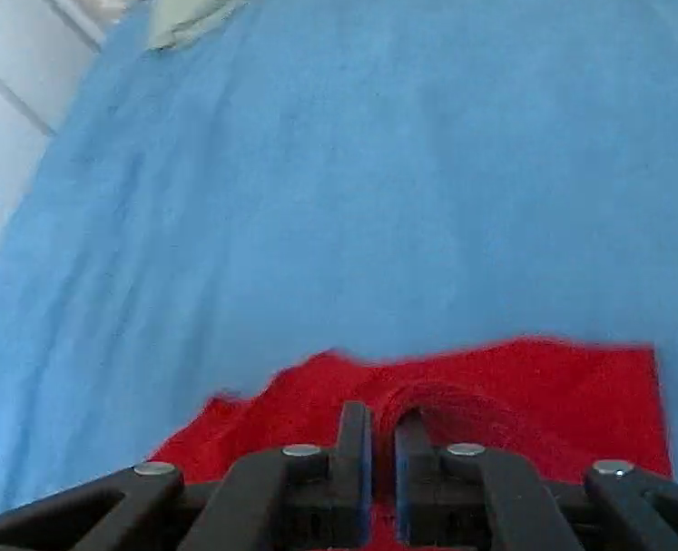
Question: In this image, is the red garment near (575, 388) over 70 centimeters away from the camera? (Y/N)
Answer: N

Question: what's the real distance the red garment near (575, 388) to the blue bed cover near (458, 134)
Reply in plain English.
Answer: The real-world distance between the red garment near (575, 388) and the blue bed cover near (458, 134) is approximately 23.7 centimeters.

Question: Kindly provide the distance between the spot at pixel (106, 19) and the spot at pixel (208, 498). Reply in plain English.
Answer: distance from the spot at pixel (106, 19) to the spot at pixel (208, 498) is roughly 171.7 centimeters

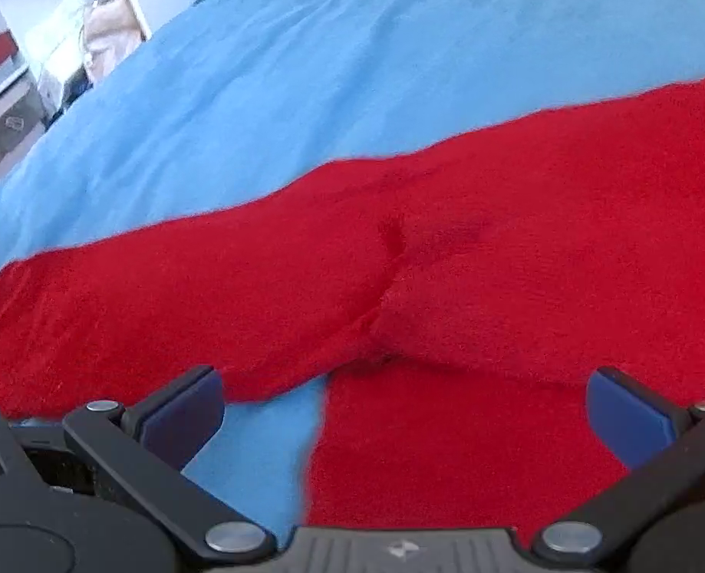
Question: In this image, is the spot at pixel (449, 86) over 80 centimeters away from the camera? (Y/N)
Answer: N

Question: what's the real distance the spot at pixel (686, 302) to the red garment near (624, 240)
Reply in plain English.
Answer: The real-world distance between the spot at pixel (686, 302) and the red garment near (624, 240) is approximately 4.0 centimeters.

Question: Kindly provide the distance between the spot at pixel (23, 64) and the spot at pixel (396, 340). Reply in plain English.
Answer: distance from the spot at pixel (23, 64) to the spot at pixel (396, 340) is roughly 100.4 centimeters

